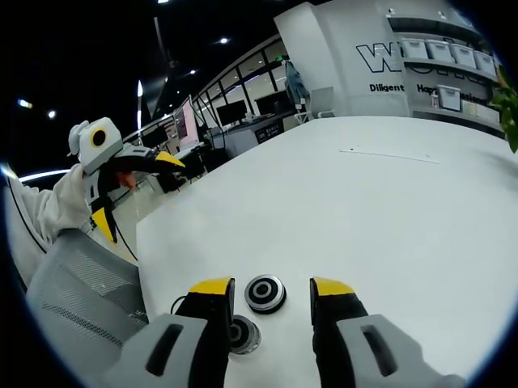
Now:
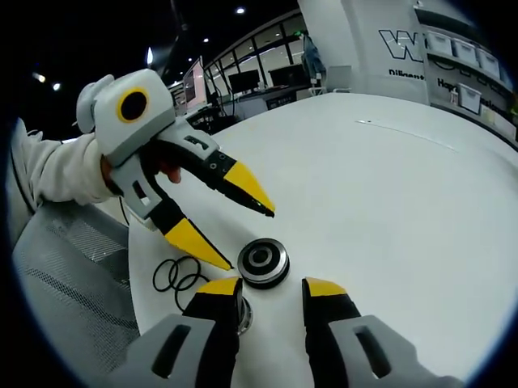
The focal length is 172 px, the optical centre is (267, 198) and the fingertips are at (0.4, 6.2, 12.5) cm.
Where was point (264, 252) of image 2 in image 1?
[265, 286]
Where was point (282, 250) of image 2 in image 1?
[279, 284]
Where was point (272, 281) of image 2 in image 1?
[273, 307]
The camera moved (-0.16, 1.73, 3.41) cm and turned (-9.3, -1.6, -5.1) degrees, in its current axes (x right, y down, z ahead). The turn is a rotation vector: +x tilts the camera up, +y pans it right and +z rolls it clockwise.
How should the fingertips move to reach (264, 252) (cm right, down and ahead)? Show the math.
Match in image 1: (265, 286)
Lens distortion: small
With the camera's turn undone = (265, 286) rotated by (9.3, 1.6, 5.1) degrees = (264, 253)
Disparity in y = 253 - 252 = 1 px, too small to triangulate
Estimated depth: about 13.3 cm
Right of the camera = (x - centre x) * depth / focal length = (264 - 267) * 13.3 / 172 = -0.2 cm
Down from the camera = (y - centre y) * depth / focal length = (252 - 198) * 13.3 / 172 = 4.2 cm
From the fingertips = (right, down, depth) - fingertips = (-0.2, 4.2, 13.3) - (0.4, 6.2, 12.5) = (-0.6, -2.0, 0.8) cm
Would the fingertips close on that exact spot? no
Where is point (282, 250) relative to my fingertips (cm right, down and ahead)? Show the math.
Match in image 1: (279, 284)
Lens distortion: small
With the camera's turn undone = (279, 284) rotated by (9.3, 1.6, 5.1) degrees = (277, 252)
Disparity in x = 277 - 282 = -5 px, too small to triangulate
Estimated depth: about 13.1 cm
Right of the camera: about 1.2 cm
Down from the camera: about 4.1 cm
From the fingertips = (right, down, depth) - fingertips = (1.2, 4.1, 13.1) - (0.4, 6.2, 12.5) = (0.8, -2.1, 0.6) cm
Would the fingertips close on that exact spot? no
